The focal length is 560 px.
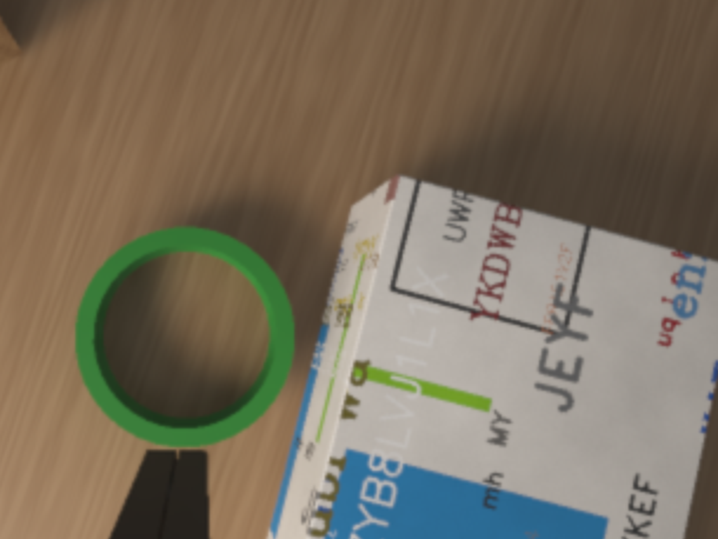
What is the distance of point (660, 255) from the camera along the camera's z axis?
0.771 ft

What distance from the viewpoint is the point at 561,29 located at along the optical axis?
0.306 m

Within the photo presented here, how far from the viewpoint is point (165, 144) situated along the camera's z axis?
24.7 centimetres

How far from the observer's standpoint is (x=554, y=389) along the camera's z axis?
220 millimetres

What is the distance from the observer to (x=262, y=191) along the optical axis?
258 mm

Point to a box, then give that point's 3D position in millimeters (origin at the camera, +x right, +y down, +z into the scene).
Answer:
(486,462), at (40, 67, 211)

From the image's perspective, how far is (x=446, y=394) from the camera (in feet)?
0.685

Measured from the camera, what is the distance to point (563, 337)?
22.2 cm

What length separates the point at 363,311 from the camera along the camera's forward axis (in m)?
0.203
